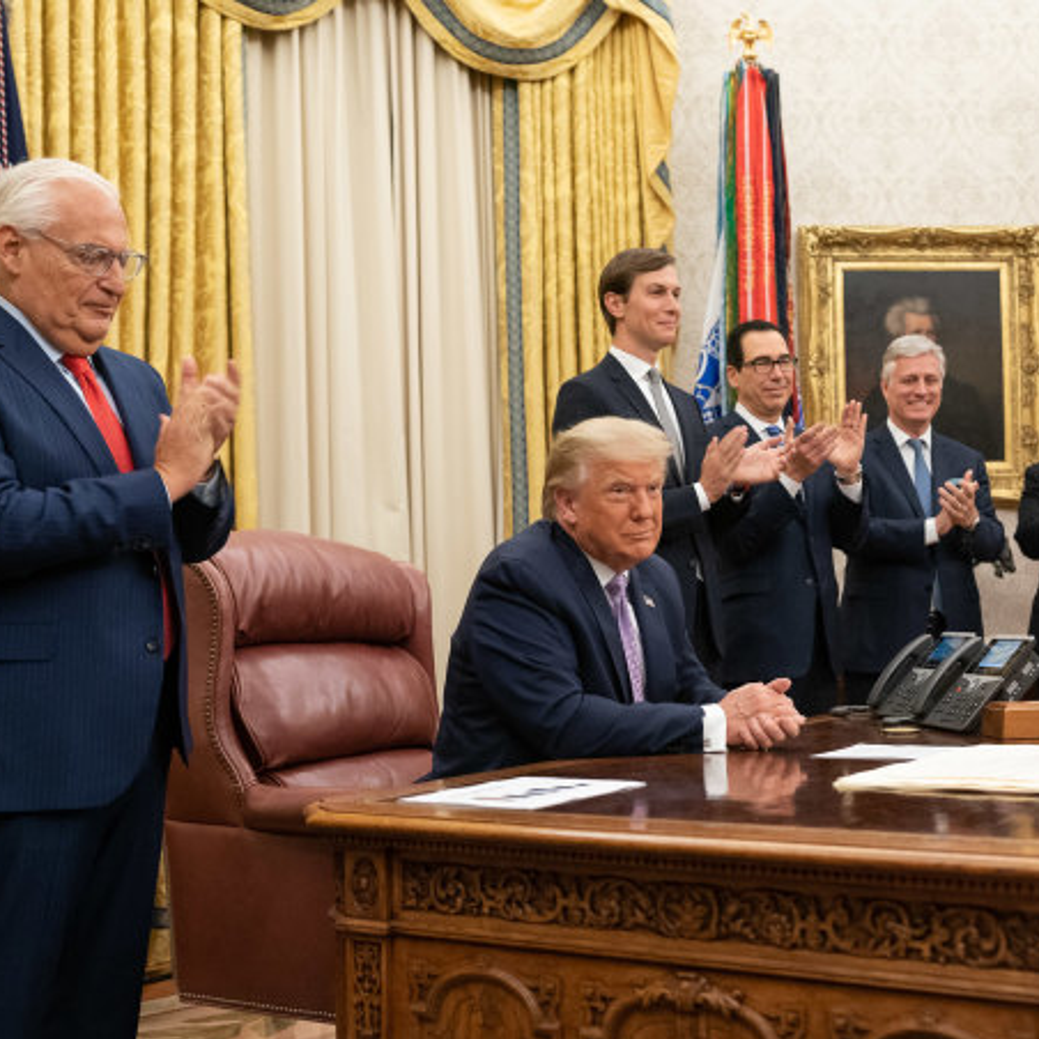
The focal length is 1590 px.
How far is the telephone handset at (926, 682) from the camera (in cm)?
310.5
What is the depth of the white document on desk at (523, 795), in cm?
204.9
